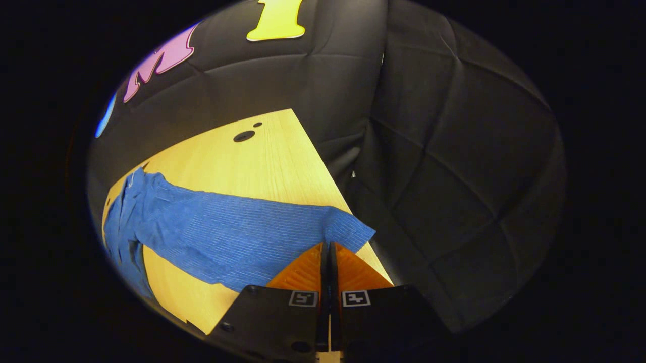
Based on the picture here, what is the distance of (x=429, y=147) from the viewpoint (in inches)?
15.33

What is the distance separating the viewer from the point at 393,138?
0.508 meters

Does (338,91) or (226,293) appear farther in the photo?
(338,91)

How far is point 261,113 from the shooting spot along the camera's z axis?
1.486ft

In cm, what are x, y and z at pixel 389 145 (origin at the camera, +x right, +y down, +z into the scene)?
(23.3, -16.4, 53.7)

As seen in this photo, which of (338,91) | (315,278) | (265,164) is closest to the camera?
(315,278)

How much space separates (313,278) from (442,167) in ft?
1.520

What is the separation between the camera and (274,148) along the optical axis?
0.936 feet

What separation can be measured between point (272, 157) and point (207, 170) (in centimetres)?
13.6

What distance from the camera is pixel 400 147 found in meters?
0.492

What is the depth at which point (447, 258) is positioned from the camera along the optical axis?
0.391 m

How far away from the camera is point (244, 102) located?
0.393m

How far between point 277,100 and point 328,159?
361mm

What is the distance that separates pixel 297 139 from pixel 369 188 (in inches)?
19.74

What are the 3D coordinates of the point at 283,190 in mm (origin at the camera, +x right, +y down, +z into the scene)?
(-55, 7, 207)

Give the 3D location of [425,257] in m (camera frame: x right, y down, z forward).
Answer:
(0.394, 0.319, 0.486)

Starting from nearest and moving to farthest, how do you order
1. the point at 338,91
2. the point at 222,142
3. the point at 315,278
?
the point at 315,278 → the point at 222,142 → the point at 338,91

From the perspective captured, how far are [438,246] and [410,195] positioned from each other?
240mm

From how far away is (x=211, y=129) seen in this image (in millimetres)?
412

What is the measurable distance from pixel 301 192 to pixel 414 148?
1.372 ft

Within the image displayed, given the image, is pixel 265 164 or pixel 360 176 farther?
pixel 360 176

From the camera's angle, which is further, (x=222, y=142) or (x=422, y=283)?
(x=422, y=283)

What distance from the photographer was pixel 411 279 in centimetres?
55.8
